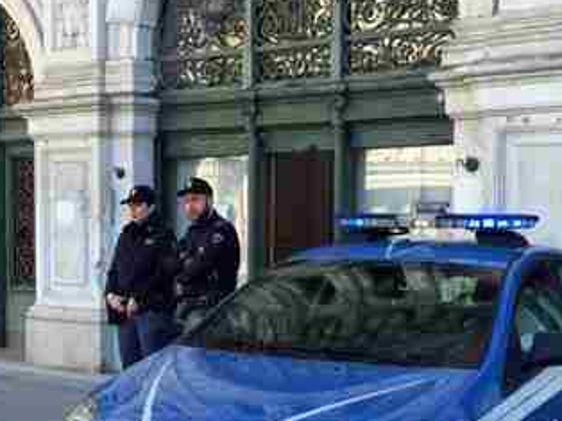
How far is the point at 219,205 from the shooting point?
1174 cm

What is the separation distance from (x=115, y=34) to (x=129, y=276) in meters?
4.21

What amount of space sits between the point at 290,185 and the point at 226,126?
955 mm

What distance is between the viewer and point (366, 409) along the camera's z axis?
4402mm

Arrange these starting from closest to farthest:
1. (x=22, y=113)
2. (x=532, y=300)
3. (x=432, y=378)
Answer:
(x=432, y=378) < (x=532, y=300) < (x=22, y=113)

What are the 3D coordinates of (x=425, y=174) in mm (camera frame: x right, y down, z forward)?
(1319, -324, 10287)

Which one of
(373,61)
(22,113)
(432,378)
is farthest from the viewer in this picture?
(22,113)

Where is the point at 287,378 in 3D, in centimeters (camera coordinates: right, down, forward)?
(3, 74, 482)

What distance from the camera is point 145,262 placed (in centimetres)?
846

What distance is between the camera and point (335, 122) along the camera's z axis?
1061 cm

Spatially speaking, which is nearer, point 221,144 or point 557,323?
point 557,323

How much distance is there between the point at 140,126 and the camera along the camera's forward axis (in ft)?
38.7

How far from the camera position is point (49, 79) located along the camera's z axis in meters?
12.2

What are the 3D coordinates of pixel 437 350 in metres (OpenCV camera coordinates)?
(0.70, 0.63, 4.98)

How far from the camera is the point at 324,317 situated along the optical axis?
5.44 m

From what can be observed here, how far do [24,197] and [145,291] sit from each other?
542cm

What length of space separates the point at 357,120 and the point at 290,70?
3.11 ft

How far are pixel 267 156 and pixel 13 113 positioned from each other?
370cm

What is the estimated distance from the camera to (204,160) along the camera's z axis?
1184cm

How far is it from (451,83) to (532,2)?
895 millimetres

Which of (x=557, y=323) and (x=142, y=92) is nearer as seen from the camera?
(x=557, y=323)

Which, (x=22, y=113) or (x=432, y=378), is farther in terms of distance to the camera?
(x=22, y=113)

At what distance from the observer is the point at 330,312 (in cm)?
547
